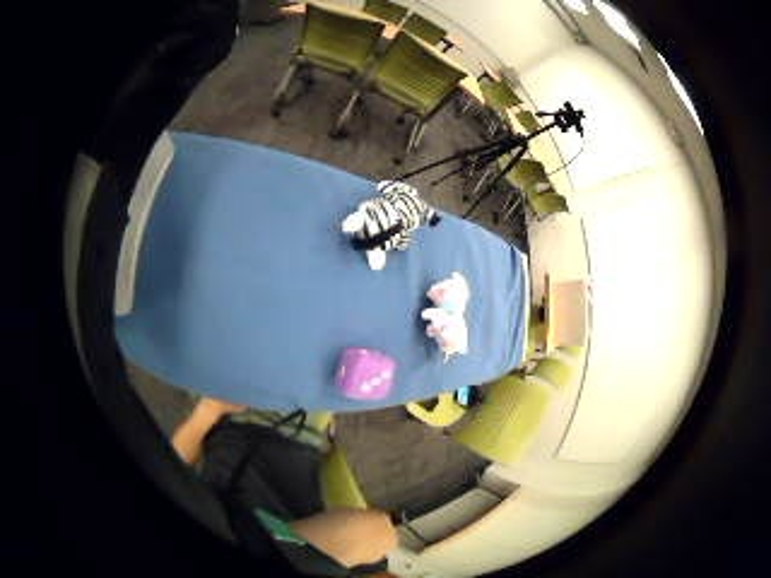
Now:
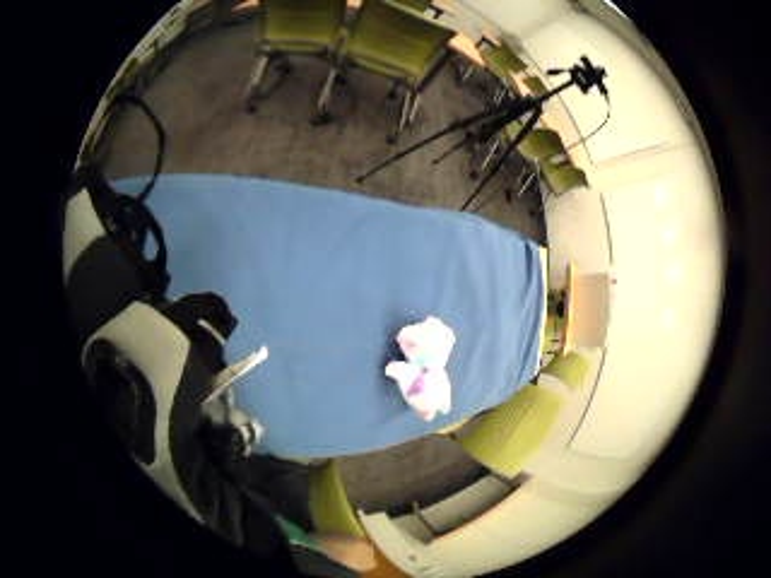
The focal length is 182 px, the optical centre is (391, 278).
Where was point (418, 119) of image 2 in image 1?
[421, 144]
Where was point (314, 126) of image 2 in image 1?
[332, 139]
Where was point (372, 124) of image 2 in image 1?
[382, 144]
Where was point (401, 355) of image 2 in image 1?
[431, 304]
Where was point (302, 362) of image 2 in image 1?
[359, 303]
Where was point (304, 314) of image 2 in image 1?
[366, 265]
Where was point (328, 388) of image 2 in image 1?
[376, 329]
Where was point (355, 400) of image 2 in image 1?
[394, 344]
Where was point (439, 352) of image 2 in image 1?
[460, 302]
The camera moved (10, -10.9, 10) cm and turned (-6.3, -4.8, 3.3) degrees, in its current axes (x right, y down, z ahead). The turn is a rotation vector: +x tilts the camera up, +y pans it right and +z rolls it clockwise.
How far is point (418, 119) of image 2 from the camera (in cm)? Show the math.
Same point in image 1: (421, 144)
Lens distortion: too large to triangulate
Estimated depth ~ 115.5 cm
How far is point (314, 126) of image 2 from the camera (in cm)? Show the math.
Same point in image 1: (332, 139)
Lens distortion: too large to triangulate
Estimated depth ~ 87.1 cm
